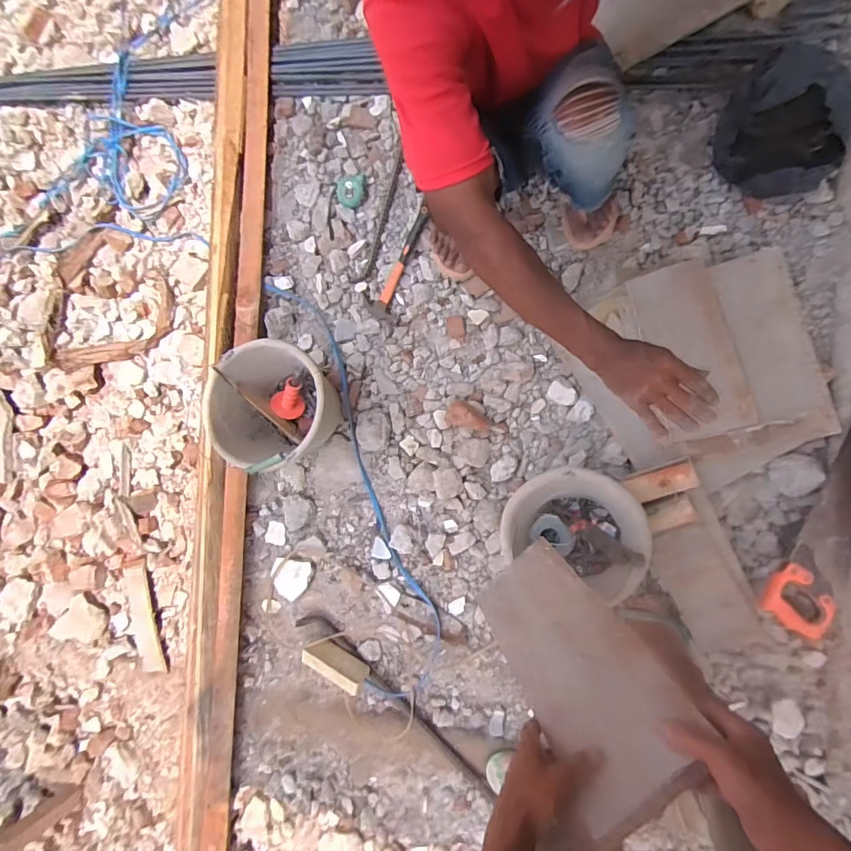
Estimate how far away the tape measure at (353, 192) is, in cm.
112.5
